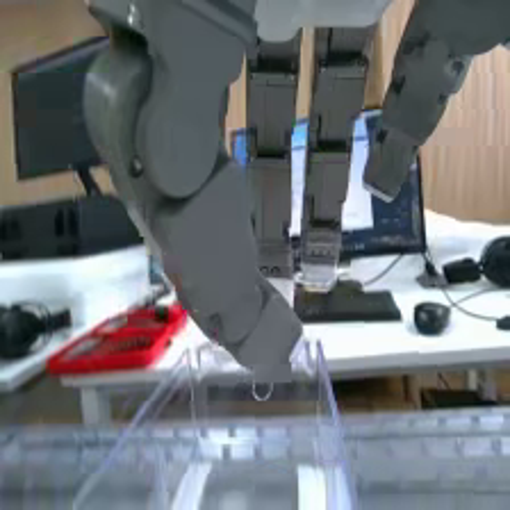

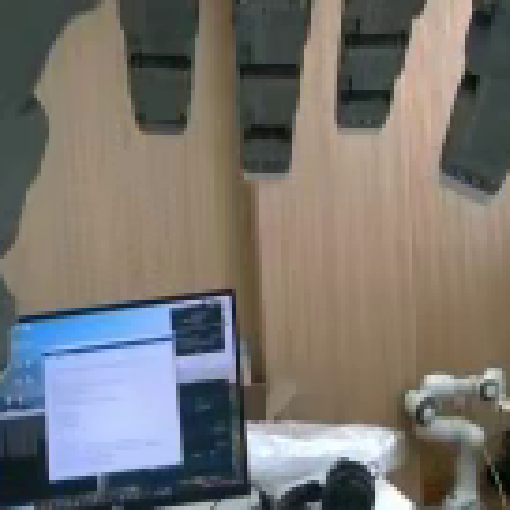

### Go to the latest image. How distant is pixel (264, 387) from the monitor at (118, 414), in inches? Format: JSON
{"value_in": 52.1}

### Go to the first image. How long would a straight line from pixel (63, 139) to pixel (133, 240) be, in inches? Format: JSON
{"value_in": 14.1}

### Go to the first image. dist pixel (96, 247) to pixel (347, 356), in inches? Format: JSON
{"value_in": 31.9}

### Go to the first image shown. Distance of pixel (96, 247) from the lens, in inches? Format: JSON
{"value_in": 38.6}

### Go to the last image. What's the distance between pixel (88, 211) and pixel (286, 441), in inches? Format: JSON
{"value_in": 72.6}

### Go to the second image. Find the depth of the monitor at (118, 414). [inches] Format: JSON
{"value_in": 41.2}

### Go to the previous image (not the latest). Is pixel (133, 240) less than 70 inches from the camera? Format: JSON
{"value": true}

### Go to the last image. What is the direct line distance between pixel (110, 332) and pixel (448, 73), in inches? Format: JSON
{"value_in": 99.1}

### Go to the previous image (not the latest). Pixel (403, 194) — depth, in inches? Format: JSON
{"value_in": 33.9}

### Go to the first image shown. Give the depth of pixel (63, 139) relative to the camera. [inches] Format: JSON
{"value_in": 43.2}

